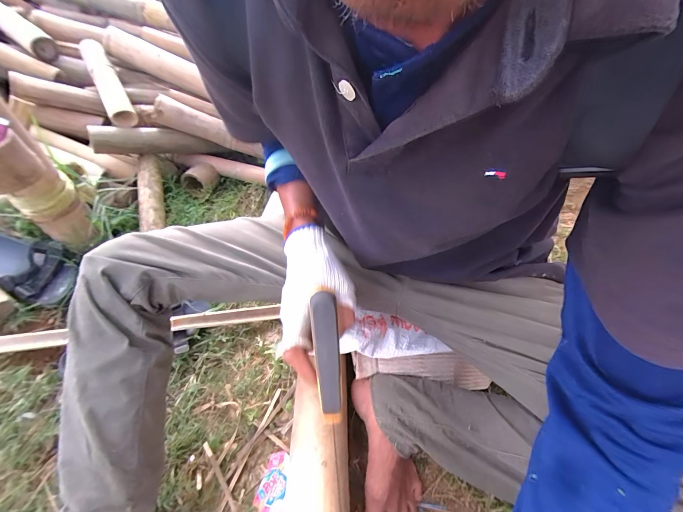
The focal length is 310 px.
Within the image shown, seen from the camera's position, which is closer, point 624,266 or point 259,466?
point 624,266

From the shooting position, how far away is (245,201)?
0.920 meters

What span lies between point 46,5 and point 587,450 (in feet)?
5.255

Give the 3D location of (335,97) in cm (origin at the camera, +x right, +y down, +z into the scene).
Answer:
(-0.4, -10.9, 21.5)

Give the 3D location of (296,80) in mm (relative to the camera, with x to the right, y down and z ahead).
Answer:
(-32, -122, 219)

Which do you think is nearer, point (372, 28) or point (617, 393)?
point (372, 28)

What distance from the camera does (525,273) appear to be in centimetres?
41.8

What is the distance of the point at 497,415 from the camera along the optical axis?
40.7 cm

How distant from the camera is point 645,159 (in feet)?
0.538

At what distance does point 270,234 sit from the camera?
1.667ft

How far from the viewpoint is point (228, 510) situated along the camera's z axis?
502 millimetres

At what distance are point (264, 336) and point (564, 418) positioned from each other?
0.544 metres

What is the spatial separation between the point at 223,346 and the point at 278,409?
0.174 m

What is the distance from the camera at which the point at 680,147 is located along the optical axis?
0.491ft

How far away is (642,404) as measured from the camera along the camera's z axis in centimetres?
23.2

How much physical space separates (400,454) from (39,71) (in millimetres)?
1222

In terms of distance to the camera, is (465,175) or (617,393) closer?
(465,175)

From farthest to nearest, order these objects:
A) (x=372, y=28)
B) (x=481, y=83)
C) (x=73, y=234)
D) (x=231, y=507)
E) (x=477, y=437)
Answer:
(x=73, y=234), (x=231, y=507), (x=477, y=437), (x=372, y=28), (x=481, y=83)

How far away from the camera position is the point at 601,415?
259mm

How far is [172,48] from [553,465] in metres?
1.252

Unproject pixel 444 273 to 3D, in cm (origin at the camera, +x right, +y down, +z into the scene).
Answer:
(13.3, 2.3, 40.6)

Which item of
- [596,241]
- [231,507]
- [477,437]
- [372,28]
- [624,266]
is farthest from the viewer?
[231,507]

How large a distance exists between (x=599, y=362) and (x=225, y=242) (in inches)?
18.17
